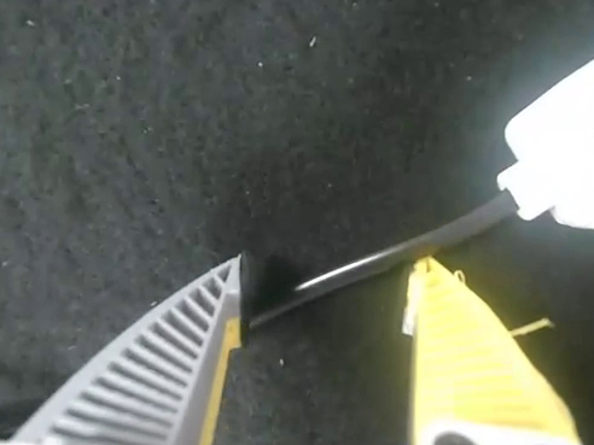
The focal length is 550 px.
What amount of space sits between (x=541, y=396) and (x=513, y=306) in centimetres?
4.0

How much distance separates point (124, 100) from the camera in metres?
0.126

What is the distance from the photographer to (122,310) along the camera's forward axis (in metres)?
0.128

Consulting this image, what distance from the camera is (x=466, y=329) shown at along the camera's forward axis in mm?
101

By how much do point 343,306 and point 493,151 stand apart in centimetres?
4.9

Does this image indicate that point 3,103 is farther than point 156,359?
Yes

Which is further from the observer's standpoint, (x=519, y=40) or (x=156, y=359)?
(x=519, y=40)

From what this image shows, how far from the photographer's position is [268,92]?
12.4cm

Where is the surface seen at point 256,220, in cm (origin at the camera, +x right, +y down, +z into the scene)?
(-0.9, -0.1, 12.6)

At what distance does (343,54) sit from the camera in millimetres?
123

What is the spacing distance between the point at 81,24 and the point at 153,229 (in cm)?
5.0

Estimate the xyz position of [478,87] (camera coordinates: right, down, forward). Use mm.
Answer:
(41, -30, 122)

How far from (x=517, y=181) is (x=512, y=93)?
0.021 metres

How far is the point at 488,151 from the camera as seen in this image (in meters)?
0.123

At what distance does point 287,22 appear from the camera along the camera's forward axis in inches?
4.86

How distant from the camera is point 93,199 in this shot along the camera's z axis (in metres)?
0.127

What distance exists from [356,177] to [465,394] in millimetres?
54

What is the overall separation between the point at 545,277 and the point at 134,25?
10.9 centimetres

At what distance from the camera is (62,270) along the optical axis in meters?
0.128

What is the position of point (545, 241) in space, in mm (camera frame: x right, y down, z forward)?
(56, 4, 123)

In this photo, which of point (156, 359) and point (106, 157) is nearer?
point (156, 359)
